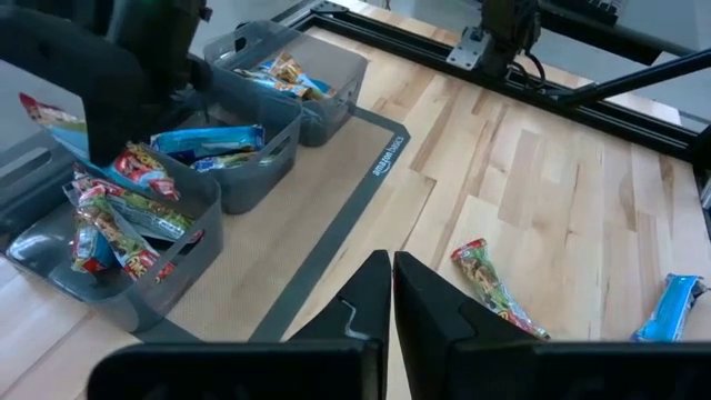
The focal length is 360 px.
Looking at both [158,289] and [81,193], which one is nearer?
[158,289]

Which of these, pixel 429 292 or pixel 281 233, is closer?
pixel 429 292

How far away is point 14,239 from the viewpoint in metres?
0.348

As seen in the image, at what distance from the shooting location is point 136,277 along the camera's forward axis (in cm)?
32.0

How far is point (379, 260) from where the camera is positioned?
98 millimetres

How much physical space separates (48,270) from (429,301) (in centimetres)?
40.5

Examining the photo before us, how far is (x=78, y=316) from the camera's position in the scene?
0.316 m

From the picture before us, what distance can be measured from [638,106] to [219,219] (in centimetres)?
77.1

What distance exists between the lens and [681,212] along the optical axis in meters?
0.507

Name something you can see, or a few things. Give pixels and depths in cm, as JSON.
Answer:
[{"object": "multicoloured bar", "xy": [496, 291], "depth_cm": 36.4}, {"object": "blue bar", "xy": [670, 311], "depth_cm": 37.5}, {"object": "bins", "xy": [198, 199], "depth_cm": 35.6}]

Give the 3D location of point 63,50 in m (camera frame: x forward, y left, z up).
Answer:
(0.181, 0.150, 0.078)

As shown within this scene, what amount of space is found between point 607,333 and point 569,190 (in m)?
0.210

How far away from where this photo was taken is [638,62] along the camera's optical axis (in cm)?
80.0

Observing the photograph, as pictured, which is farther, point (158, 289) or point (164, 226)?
point (164, 226)

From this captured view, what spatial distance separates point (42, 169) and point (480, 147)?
0.532m

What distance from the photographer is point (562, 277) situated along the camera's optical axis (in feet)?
1.348

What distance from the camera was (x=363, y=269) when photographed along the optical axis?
91 mm

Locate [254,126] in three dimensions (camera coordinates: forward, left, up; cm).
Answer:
(46.5, 13.4, 10.0)
